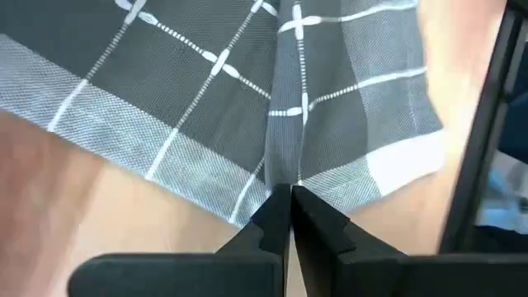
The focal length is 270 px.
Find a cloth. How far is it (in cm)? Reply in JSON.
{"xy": [237, 96], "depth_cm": 11.1}
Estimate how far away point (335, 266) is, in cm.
5.8
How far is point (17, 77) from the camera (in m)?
0.088
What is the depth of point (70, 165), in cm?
9.3
